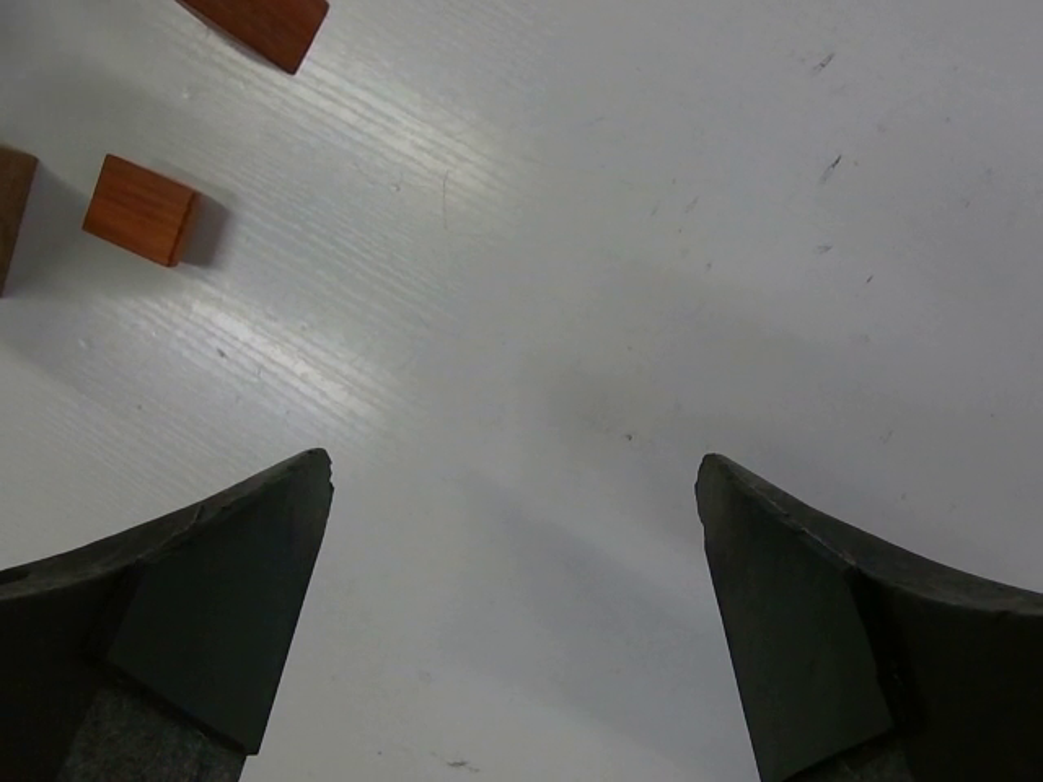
Question: How wide does the hand have to open to take the brown block at pixel (142,210)?
Answer: 37 millimeters

